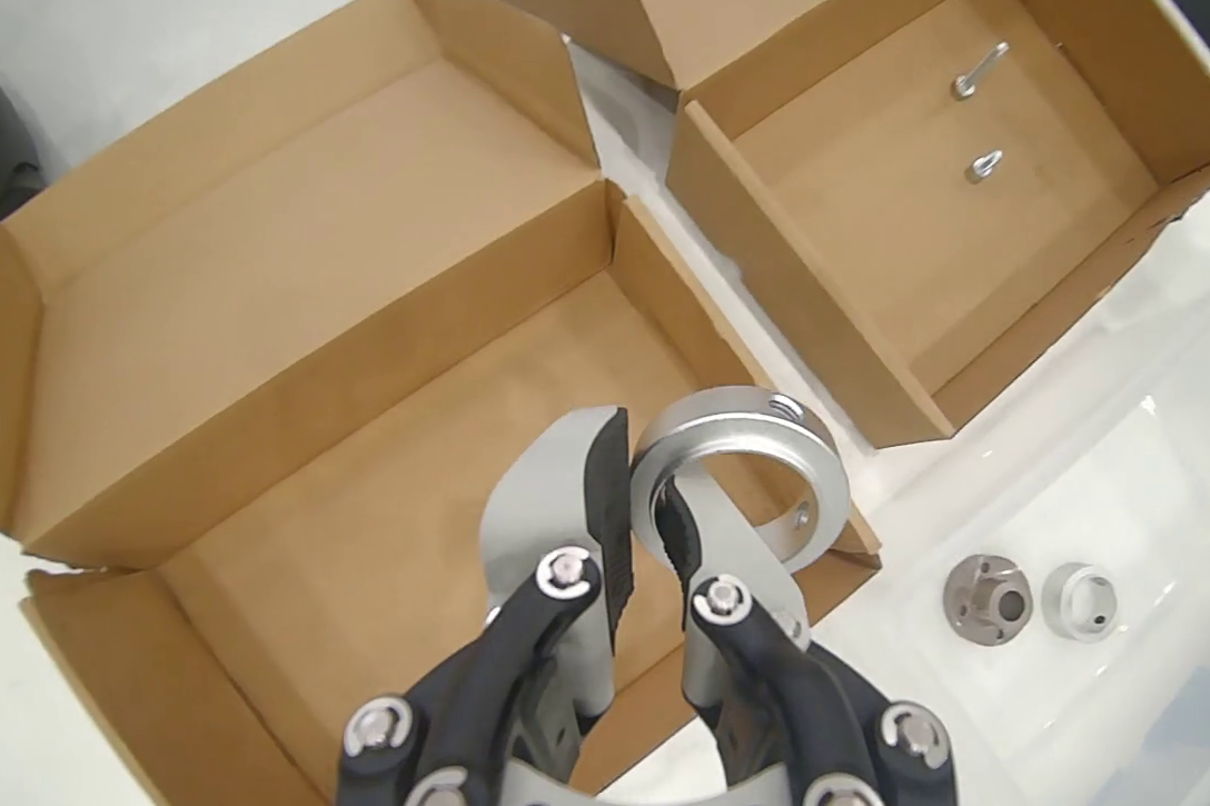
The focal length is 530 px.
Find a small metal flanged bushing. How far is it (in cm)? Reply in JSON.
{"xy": [988, 599], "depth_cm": 30.5}
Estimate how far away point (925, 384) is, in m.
0.330
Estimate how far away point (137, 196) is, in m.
0.315
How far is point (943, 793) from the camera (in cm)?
6.6
